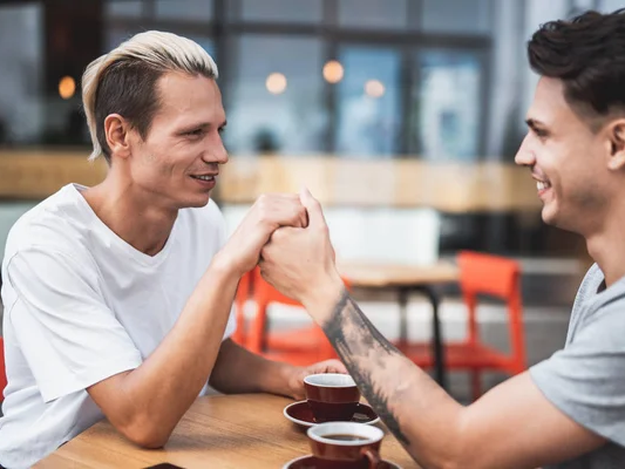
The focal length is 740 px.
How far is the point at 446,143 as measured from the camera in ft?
21.9

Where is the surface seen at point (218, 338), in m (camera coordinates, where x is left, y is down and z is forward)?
(0.18, 0.19, 1.40)

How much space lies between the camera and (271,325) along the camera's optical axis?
657cm

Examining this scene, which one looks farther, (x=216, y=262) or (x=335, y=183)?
(x=335, y=183)

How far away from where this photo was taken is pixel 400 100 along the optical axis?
21.8 feet

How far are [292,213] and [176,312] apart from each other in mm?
488

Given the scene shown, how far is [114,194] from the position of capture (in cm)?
172

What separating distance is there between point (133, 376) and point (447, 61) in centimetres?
575

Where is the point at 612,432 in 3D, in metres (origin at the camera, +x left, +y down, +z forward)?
(-0.42, 0.27, 1.02)

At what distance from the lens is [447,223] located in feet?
22.3

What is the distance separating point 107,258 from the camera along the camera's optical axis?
1.63 metres

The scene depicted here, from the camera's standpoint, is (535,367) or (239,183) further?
(239,183)

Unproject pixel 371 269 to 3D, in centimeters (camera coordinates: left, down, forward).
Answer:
(-31, 18, 395)

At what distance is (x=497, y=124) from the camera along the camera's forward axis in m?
6.62

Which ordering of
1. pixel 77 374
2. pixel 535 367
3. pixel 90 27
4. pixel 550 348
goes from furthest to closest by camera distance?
pixel 90 27 → pixel 550 348 → pixel 77 374 → pixel 535 367

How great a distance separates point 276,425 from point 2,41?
6318 millimetres

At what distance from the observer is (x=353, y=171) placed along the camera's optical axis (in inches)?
266

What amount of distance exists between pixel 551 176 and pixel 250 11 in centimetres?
585

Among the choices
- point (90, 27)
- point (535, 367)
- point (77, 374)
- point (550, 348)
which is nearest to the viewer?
point (535, 367)

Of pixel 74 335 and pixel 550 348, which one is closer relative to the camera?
pixel 74 335

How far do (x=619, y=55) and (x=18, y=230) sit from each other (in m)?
1.20

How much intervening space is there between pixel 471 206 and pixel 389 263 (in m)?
2.58

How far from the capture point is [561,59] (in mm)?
1173
